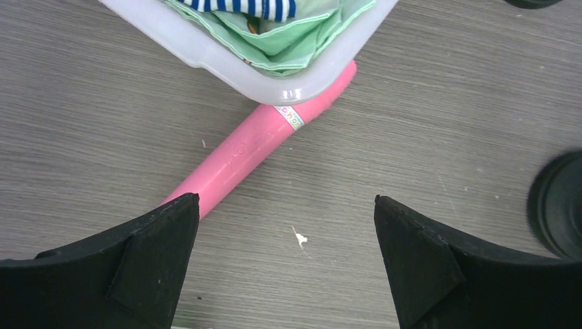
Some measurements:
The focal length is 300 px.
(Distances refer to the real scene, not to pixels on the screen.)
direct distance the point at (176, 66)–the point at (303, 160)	135 millimeters
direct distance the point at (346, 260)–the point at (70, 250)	239 millimeters
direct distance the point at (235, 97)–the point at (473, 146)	227 millimeters
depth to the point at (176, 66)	248 millimeters
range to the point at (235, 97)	255 millimeters
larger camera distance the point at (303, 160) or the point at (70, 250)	the point at (303, 160)
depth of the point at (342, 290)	281 millimeters
